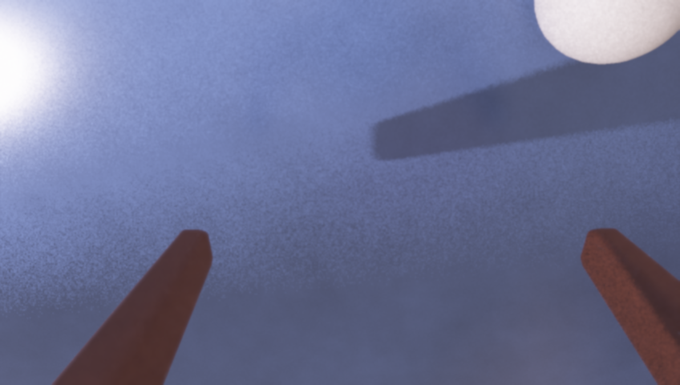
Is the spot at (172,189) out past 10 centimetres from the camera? yep
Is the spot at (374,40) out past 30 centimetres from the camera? nope
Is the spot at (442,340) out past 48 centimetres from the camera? nope
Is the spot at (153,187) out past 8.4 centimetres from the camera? yep
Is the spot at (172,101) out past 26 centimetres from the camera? nope
